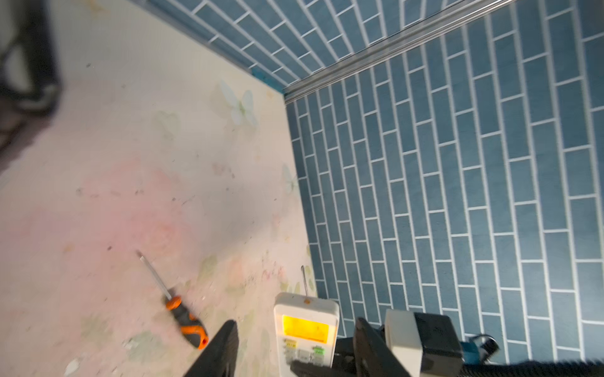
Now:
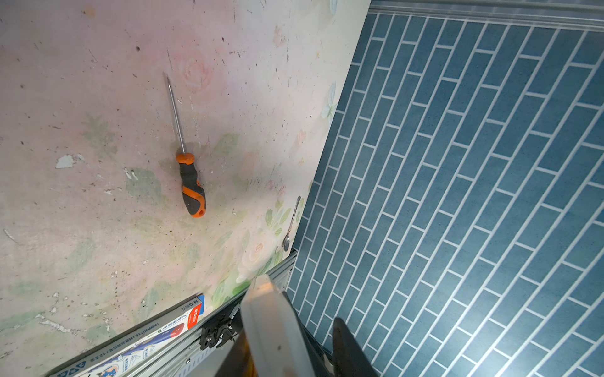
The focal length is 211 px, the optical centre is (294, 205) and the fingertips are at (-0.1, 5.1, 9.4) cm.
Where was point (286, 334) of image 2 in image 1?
out of view
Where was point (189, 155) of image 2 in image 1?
[175, 298]
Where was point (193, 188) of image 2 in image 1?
[189, 323]
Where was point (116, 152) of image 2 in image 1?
[112, 333]
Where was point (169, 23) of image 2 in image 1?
[128, 217]
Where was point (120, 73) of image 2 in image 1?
[100, 273]
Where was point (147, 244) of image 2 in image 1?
out of view
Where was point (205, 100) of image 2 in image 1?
[176, 247]
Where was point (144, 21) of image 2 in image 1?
[110, 227]
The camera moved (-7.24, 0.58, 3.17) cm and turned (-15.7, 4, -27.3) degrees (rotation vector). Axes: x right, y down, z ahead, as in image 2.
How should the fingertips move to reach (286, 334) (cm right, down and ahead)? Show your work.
Match in image 1: out of view, so can't triangulate
Estimated depth ≈ 6.9 cm
Right of the camera ≈ -0.3 cm
Down from the camera ≈ 3.9 cm
From the fingertips = (right, down, depth) - fingertips = (-0.3, 3.9, 6.9) - (-0.1, 5.1, 9.4) = (-0.2, -1.2, -2.5) cm
Between the fingers? no
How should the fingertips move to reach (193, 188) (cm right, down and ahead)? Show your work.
Match in image 1: (189, 323)
Lens distortion: small
With the camera's turn undone = (189, 323) rotated by (15.7, -4, 27.3) degrees = (151, 201)
Disparity in x = 151 - 193 = -42 px
Pixels from centre = 151 - 294 = -143 px
Depth = (focal length * move right - pixels from centre * move ahead) / disparity = (211 * (-7.24) - (-143) * 3.17) / (-42) = (-1527.64 - (-453.31)) / (-42) = -1074.33 / (-42) = 25.6 cm
Right of the camera ≈ -12.1 cm
Down from the camera ≈ -2.0 cm
From the fingertips = (right, down, depth) - fingertips = (-12.1, -2.0, 25.6) - (-0.1, 5.1, 9.4) = (-12.0, -7.1, 16.2) cm
Between the fingers? no
